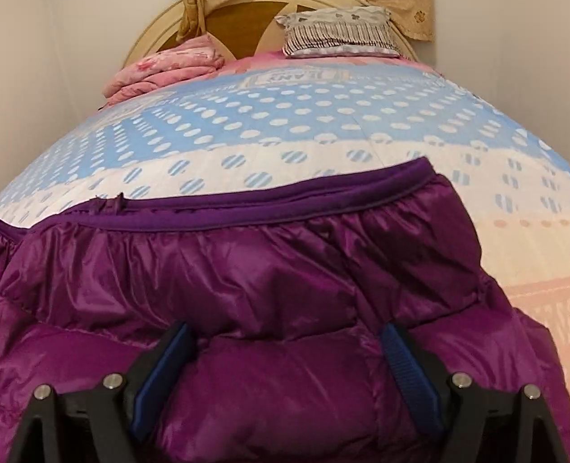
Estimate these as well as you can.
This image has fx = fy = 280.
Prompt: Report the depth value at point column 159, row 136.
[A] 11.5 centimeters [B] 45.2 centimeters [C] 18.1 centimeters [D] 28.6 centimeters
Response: [B]

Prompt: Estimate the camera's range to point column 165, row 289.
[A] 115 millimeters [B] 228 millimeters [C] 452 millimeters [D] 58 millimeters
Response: [A]

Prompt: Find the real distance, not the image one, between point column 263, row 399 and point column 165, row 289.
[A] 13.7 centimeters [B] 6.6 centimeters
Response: [B]

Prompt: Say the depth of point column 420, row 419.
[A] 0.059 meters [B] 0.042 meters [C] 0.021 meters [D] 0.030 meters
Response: [A]

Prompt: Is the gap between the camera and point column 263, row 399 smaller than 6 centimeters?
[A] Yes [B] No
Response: [B]

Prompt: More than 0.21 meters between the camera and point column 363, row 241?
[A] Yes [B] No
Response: [B]

